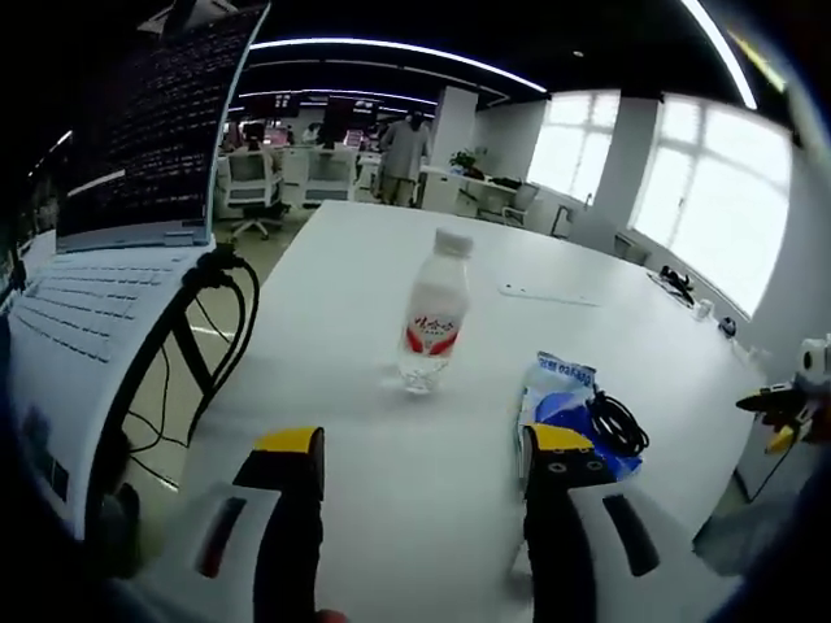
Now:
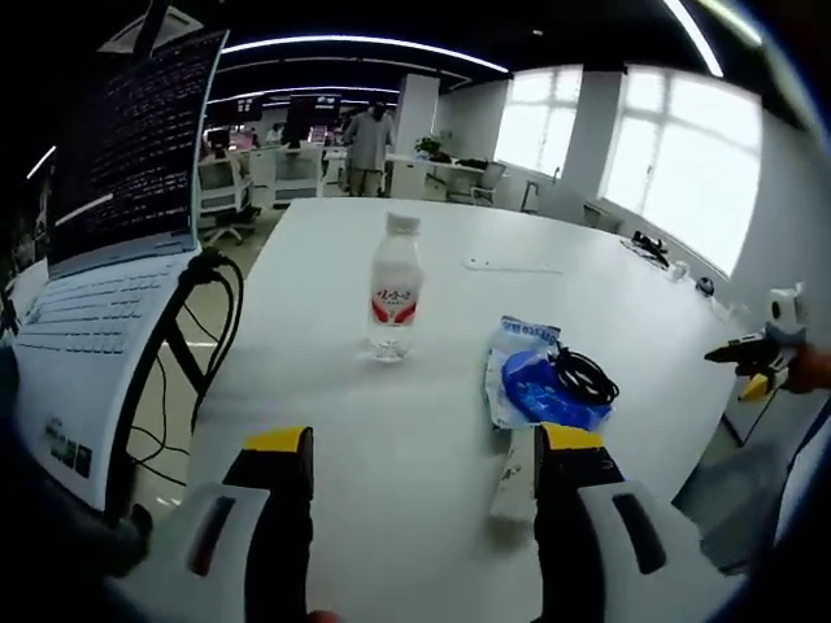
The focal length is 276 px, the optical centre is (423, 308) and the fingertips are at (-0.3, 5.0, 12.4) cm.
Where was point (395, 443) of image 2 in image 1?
[418, 484]
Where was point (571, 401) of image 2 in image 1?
[603, 450]
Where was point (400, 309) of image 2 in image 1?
[438, 340]
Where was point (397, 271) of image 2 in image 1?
[441, 297]
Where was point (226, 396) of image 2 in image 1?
[231, 410]
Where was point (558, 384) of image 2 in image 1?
[592, 432]
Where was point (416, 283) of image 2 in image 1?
[459, 312]
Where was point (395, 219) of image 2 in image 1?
[445, 238]
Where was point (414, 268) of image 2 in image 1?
[461, 294]
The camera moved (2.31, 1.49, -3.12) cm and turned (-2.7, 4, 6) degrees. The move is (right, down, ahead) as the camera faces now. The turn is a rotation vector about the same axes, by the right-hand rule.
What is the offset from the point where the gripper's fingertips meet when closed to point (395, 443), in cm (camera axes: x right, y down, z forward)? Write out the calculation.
Same point in image 1: (418, 484)
Lens distortion: too large to triangulate
Estimated depth ≈ 24.4 cm
Right of the camera ≈ -2.7 cm
Down from the camera ≈ 13.0 cm
Offset = (right, down, depth) − fingertips = (-2.7, 13.0, 24.4) − (-0.3, 5.0, 12.4) = (-2.4, 8.0, 12.0) cm
Would closing now pinch that exact spot? no
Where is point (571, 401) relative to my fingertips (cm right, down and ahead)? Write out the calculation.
Same point in image 1: (603, 450)
Lens distortion: too large to triangulate
Estimated depth ≈ 28.3 cm
Right of the camera ≈ 17.8 cm
Down from the camera ≈ 11.1 cm
Offset = (right, down, depth) − fingertips = (17.8, 11.1, 28.3) − (-0.3, 5.0, 12.4) = (18.1, 6.1, 15.9) cm
Would closing now pinch that exact spot? no
